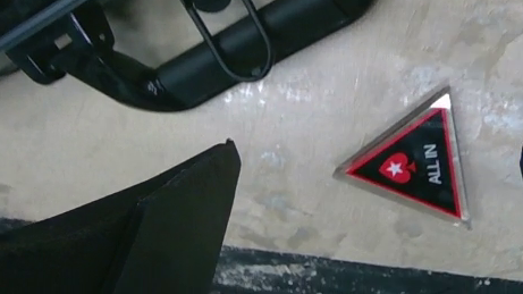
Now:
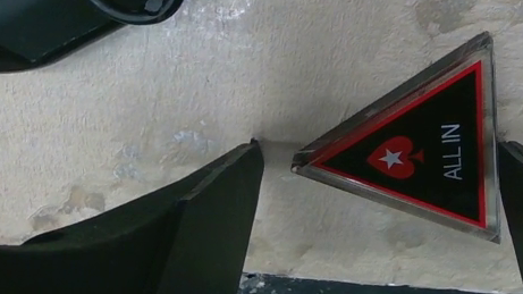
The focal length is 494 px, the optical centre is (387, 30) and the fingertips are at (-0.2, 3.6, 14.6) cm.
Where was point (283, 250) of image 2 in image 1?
[327, 237]
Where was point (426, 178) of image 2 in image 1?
[418, 182]
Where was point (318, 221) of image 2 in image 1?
[350, 216]
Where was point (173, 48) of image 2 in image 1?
[261, 99]
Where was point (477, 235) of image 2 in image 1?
[458, 226]
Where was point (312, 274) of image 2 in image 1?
[347, 256]
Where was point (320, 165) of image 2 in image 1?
[351, 173]
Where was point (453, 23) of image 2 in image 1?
[427, 81]
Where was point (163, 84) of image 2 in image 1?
[255, 121]
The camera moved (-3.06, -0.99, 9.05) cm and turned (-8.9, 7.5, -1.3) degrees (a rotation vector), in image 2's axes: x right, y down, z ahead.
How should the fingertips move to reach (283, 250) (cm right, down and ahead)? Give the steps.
Same point in image 1: (327, 237)
Lens distortion: small
Corrected for the turn = (327, 237) rotated by (8.9, -7.5, 1.3) degrees = (261, 153)
Shift in y = 153 - 250 = -97 px
Pixels from centre = 153 - 30 = 123 px
Depth = (focal length · move down - pixels from centre · move ahead) / shift = (494 · (-0.99) - 123 · 9.05) / (-97) = (-489.06 - 1113.15) / (-97) = -1602.21 / (-97) = 16.5 cm
Right of the camera = (x - centre x) · depth / focal length = (283 - 387) · 16.5 / 494 = -3.5 cm
Down from the camera = (y - centre y) · depth / focal length = (250 - 30) · 16.5 / 494 = 7.3 cm
From the fingertips = (right, down, depth) - fingertips = (-3.5, 7.3, 16.5) - (-0.2, 3.6, 14.6) = (-3.3, 3.7, 1.9) cm
Would closing now pinch that exact spot? no
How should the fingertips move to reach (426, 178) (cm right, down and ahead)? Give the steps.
Same point in image 1: (418, 182)
Lens distortion: small
Corrected for the turn = (418, 182) rotated by (8.9, -7.5, 1.3) degrees = (351, 101)
Shift in y = 101 - 178 = -77 px
Pixels from centre = 101 - 30 = 71 px
Depth = (focal length · move down - pixels from centre · move ahead) / shift = (494 · (-0.99) - 71 · 9.05) / (-77) = (-489.06 - 642.55) / (-77) = -1131.61 / (-77) = 14.7 cm
Right of the camera = (x - centre x) · depth / focal length = (426 - 387) · 14.7 / 494 = 1.2 cm
Down from the camera = (y - centre y) · depth / focal length = (178 - 30) · 14.7 / 494 = 4.4 cm
From the fingertips = (right, down, depth) - fingertips = (1.2, 4.4, 14.7) - (-0.2, 3.6, 14.6) = (1.4, 0.8, 0.1) cm
Would closing now pinch that exact spot? yes
